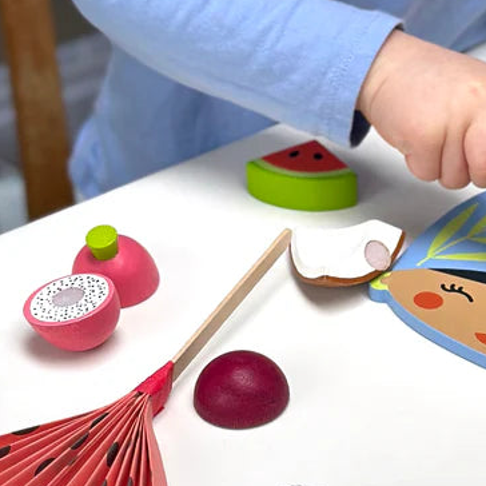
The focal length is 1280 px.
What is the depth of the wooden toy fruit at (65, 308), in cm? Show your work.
Endpoints: (22, 311), (120, 311)
True span ~ 3.9 cm
Span in the image = 120 - 22 = 98 px
Depth = focal length * true span / span in the image = 1280 * 3.9 / 98 = 50.9 cm
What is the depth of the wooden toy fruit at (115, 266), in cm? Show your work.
Endpoints: (85, 236), (158, 288)
True span ~ 3.8 cm
Span in the image = sqrt((158 - 85)**2 + (288 - 236)**2) = 90 px
Depth = focal length * true span / span in the image = 1280 * 3.8 / 90 = 54.0 cm
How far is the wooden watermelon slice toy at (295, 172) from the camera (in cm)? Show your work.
Endpoints: (245, 177), (357, 177)
True span ~ 5.4 cm
Span in the image = 357 - 245 = 112 px
Depth = focal length * true span / span in the image = 1280 * 5.4 / 112 = 61.7 cm
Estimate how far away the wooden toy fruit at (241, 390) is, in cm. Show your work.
Endpoints: (193, 390), (289, 390)
True span ~ 3.7 cm
Span in the image = 289 - 193 = 96 px
Depth = focal length * true span / span in the image = 1280 * 3.7 / 96 = 49.3 cm
